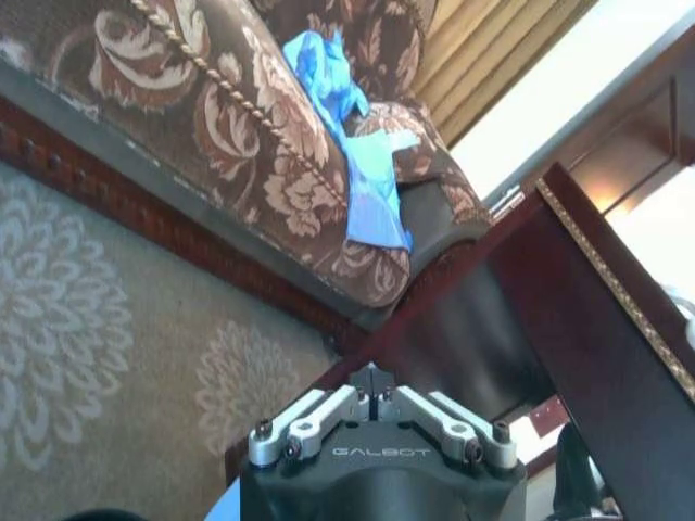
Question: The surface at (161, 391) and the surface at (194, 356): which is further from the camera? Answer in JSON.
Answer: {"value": "surface at (194, 356)"}

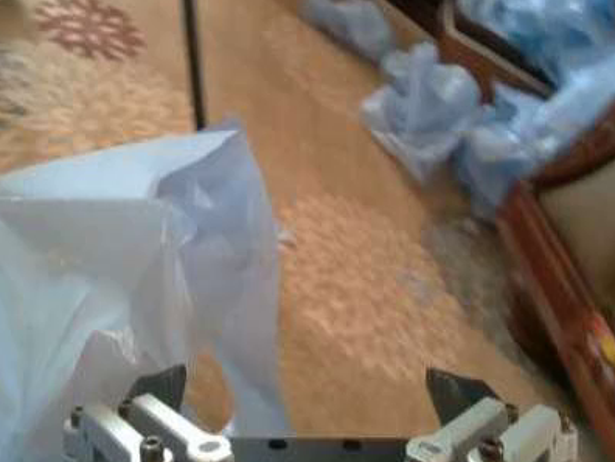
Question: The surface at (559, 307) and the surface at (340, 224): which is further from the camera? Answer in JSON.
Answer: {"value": "surface at (340, 224)"}

